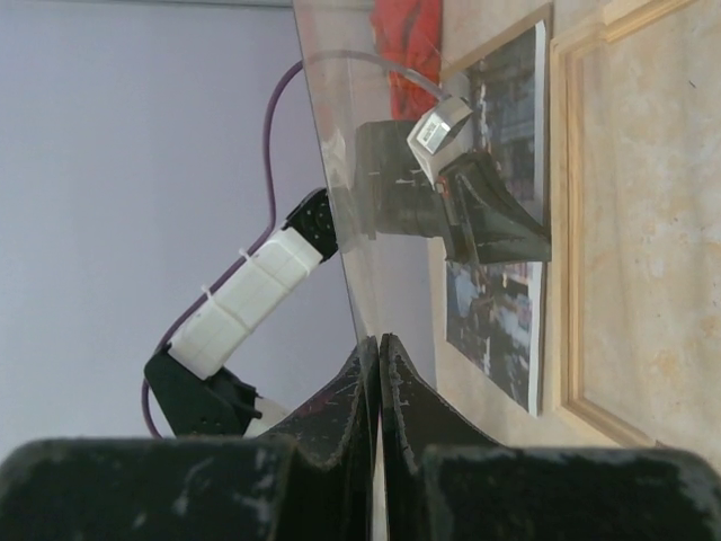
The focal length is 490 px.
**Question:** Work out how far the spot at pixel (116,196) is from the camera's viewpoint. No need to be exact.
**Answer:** 0.83 m or so.

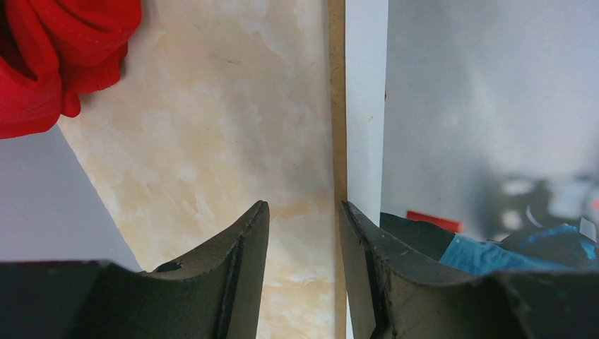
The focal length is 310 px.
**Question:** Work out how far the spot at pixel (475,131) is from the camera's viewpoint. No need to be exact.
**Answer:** 0.12 m or so.

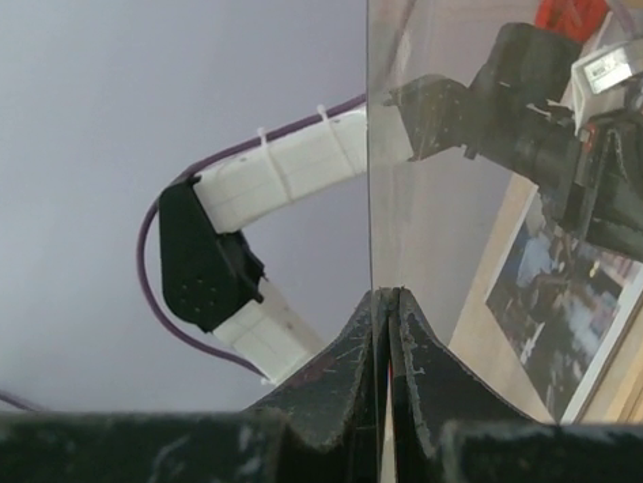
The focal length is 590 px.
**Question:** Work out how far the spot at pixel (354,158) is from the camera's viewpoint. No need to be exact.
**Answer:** 0.50 m or so.

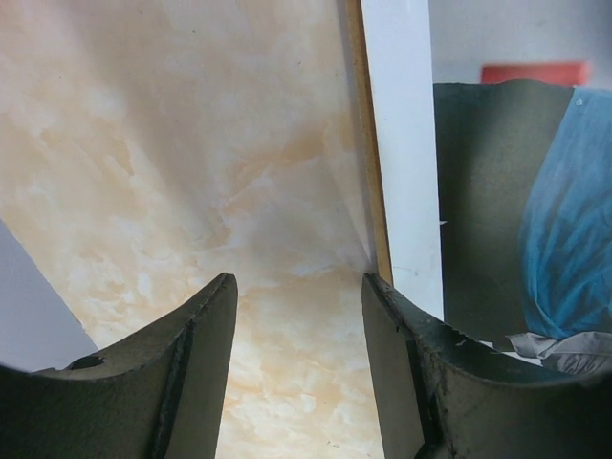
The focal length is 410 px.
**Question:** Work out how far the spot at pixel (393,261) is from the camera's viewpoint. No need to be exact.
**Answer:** 0.14 m or so.

